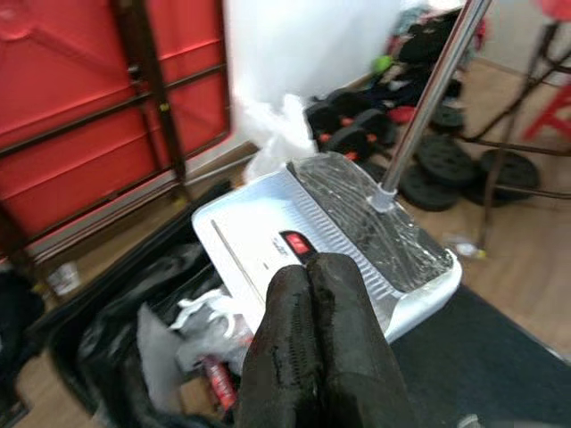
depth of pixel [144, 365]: 547 millimeters
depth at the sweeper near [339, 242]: 438 millimeters
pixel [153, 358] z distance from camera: 593 millimeters
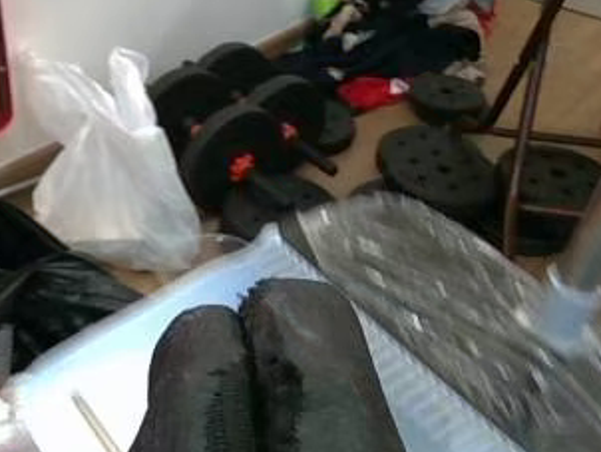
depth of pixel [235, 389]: 77 millimeters
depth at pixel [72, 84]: 1247 millimeters
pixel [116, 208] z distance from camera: 1258 millimeters
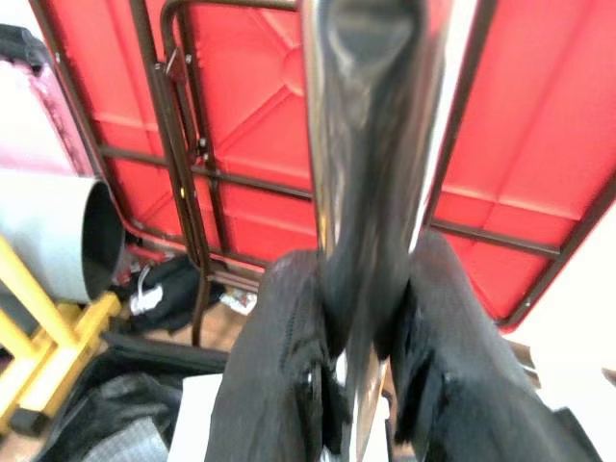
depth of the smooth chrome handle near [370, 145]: 64 millimeters
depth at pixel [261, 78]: 554 millimeters
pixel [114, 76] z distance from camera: 646 millimeters
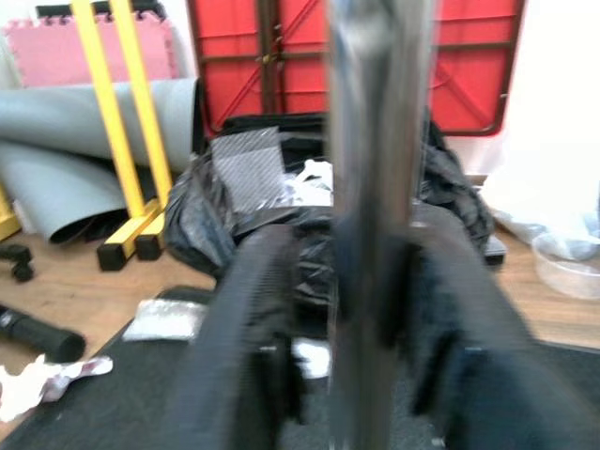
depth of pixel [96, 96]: 969 millimeters
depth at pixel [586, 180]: 806 millimeters
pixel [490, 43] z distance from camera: 935 millimeters
